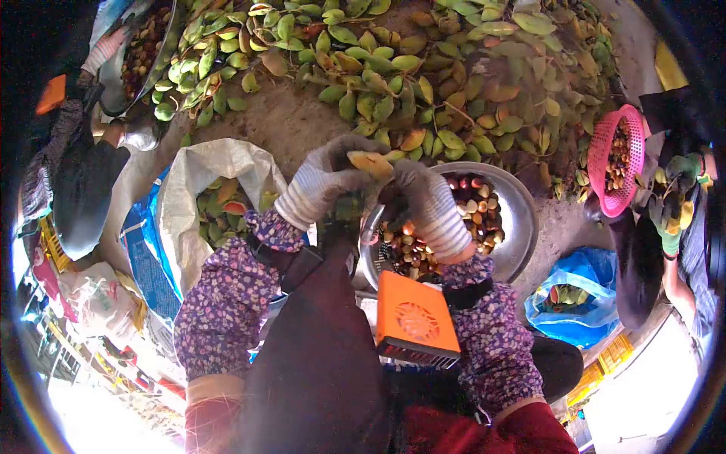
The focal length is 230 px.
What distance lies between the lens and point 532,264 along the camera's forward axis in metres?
0.581

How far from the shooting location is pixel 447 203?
0.817ft

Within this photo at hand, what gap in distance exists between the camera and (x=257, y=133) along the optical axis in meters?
0.393

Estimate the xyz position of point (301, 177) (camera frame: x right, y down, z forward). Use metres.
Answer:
(-0.078, -0.070, 0.252)

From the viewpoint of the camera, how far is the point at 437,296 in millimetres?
269

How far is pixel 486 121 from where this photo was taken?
14.14 inches

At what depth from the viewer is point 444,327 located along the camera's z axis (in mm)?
226

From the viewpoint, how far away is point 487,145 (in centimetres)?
38.9

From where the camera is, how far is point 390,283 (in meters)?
0.257

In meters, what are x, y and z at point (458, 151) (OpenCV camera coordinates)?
(0.165, -0.162, 0.390)

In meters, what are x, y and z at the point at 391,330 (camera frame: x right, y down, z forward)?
(0.020, 0.083, 0.198)

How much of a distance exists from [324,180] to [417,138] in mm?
226

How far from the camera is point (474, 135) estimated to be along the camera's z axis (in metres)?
0.380

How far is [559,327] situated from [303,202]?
836 millimetres
